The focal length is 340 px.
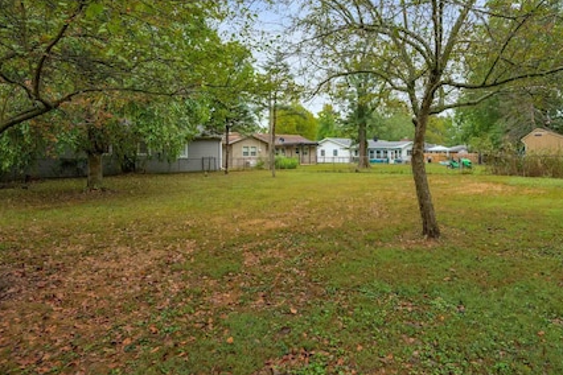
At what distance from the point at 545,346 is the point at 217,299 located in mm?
3413

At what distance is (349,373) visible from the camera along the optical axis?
9.37ft

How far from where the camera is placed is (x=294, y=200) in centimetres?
1149

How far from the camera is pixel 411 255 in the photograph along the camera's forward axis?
17.7 ft

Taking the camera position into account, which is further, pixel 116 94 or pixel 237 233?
pixel 237 233

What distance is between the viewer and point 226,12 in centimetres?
531

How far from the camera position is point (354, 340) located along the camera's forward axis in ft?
10.8

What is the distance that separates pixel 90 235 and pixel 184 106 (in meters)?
6.16

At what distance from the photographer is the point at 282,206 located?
10.3 m

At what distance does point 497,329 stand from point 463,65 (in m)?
4.73

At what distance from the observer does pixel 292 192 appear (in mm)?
13516

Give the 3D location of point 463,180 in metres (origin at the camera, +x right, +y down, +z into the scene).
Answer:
(9.40, -0.41, 16.53)

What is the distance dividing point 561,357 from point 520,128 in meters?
30.9

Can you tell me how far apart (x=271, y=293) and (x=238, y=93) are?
297 cm

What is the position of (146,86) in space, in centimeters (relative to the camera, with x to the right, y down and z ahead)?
(-183, -142, 474)

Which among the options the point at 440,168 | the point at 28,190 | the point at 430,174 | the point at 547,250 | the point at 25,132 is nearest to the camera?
the point at 547,250

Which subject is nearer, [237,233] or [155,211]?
[237,233]

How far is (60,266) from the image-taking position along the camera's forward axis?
18.9 feet

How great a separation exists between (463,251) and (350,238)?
1991 millimetres

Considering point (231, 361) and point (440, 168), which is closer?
point (231, 361)

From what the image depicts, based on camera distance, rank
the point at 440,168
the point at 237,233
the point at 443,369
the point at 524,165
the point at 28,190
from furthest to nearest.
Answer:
the point at 440,168 → the point at 524,165 → the point at 28,190 → the point at 237,233 → the point at 443,369

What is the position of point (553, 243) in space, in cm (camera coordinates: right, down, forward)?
(483, 99, 564)

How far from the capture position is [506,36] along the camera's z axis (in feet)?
14.7
